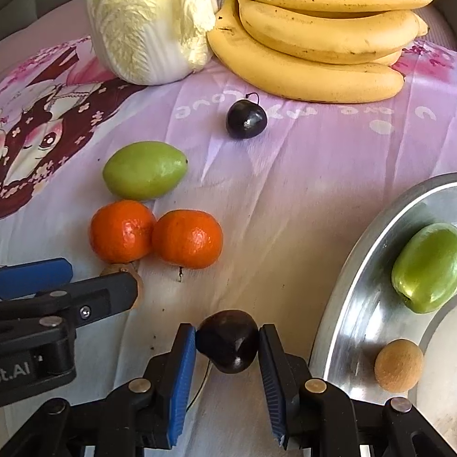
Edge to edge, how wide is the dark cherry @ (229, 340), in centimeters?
2.7 centimeters
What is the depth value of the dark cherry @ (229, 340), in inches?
4.5 inches
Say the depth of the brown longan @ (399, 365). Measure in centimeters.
10.5 centimeters
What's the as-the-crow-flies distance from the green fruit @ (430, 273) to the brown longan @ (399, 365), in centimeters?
4.4 centimeters
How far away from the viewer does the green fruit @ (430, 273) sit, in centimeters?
10.6 centimeters
